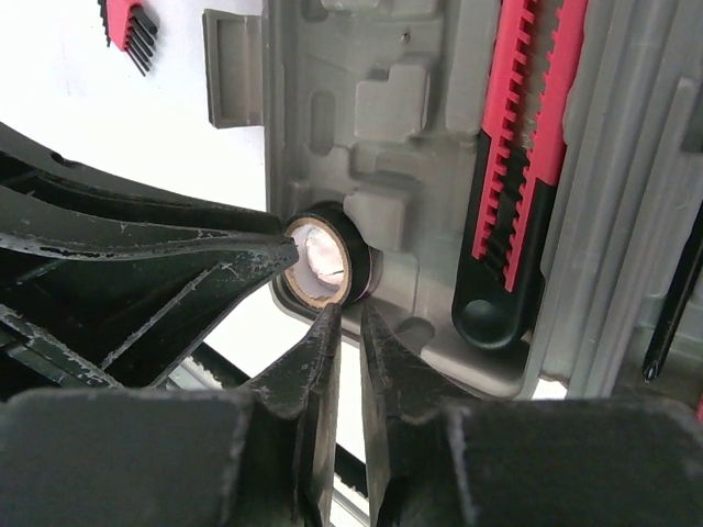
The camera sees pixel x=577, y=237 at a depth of 11 cm.
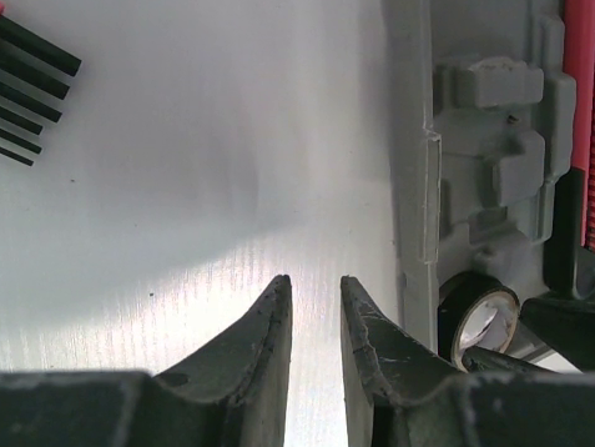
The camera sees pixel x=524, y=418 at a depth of 3 cm.
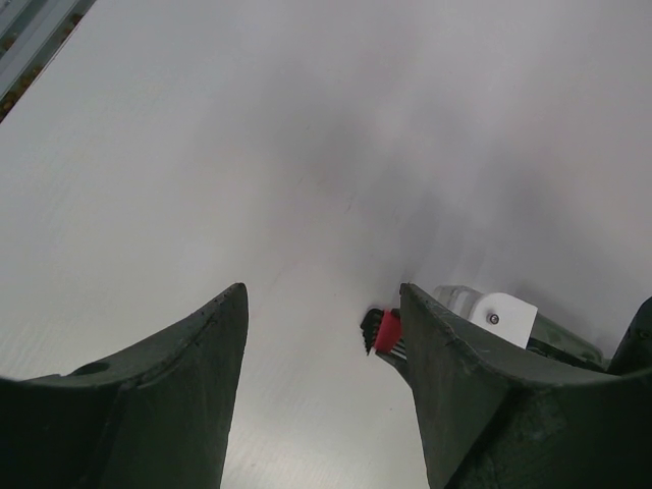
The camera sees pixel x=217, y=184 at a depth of 32 cm.
